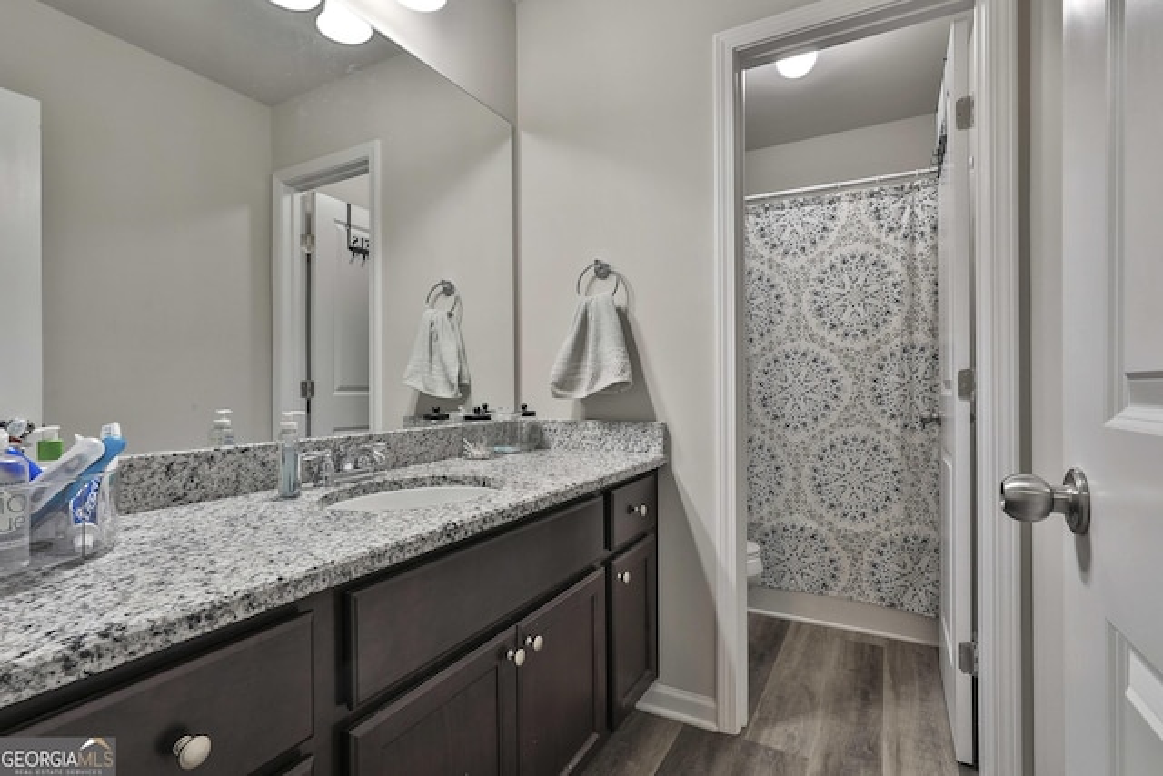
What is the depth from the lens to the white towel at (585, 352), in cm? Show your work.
Opposite edges: (591, 295), (591, 396)
Actual size parallel to the image plane ~ 33.2 cm
Size in the image = 396 - 295 = 101 px
Focal length ~ 570 px
Depth = focal length * actual size / size in the image = 570 * 33.2 / 101 = 187.4 cm
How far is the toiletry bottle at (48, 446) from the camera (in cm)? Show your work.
Opposite edges: (50, 425), (50, 461)
Actual size parallel to the image plane ~ 5.1 cm
Size in the image = 461 - 425 = 36 px
Depth = focal length * actual size / size in the image = 570 * 5.1 / 36 = 80.8 cm
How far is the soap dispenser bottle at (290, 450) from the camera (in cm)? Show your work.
Opposite edges: (289, 411), (289, 499)
Actual size parallel to the image plane ~ 18.0 cm
Size in the image = 499 - 411 = 88 px
Depth = focal length * actual size / size in the image = 570 * 18.0 / 88 = 116.6 cm
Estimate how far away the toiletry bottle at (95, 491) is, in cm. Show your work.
Opposite edges: (103, 425), (88, 556)
Actual size parallel to the image plane ~ 17.4 cm
Size in the image = sqrt((103 - 88)**2 + (556 - 425)**2) = 132 px
Depth = focal length * actual size / size in the image = 570 * 17.4 / 132 = 75.1 cm
